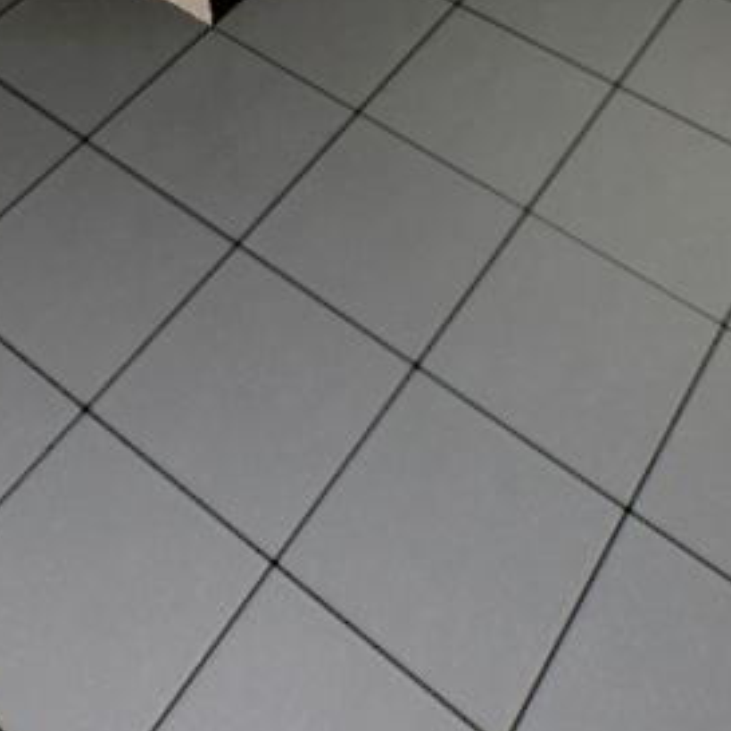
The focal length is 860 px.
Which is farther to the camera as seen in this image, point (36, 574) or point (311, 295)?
point (311, 295)

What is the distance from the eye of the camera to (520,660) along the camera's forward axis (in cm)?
172

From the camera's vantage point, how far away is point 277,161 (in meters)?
2.08

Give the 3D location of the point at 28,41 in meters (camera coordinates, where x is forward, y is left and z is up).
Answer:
(2.16, 0.93, 0.89)

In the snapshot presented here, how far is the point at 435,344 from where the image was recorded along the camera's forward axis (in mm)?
1935

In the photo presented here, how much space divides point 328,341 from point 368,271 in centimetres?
20

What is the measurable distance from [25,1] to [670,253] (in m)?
1.85

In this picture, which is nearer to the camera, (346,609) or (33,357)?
(346,609)

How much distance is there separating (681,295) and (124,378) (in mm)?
1268

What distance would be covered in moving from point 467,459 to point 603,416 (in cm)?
31

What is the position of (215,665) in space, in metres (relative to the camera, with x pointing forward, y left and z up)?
(1.67, 0.28, -0.52)

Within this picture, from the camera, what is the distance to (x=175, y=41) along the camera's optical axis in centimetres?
220

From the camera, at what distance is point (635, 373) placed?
6.40ft

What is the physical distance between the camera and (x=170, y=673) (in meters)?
1.66

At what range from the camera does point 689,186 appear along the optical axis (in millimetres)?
2148

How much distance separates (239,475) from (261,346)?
0.92ft

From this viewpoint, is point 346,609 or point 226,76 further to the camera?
point 226,76

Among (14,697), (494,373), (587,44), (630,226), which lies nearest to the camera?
(14,697)

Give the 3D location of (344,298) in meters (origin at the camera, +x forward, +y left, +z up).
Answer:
(1.96, 0.05, 0.16)

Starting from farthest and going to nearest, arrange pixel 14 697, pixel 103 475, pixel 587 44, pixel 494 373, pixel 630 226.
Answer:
pixel 587 44
pixel 630 226
pixel 494 373
pixel 103 475
pixel 14 697

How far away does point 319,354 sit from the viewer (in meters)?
1.90

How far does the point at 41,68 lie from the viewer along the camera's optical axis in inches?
84.0

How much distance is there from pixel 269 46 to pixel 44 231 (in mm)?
791
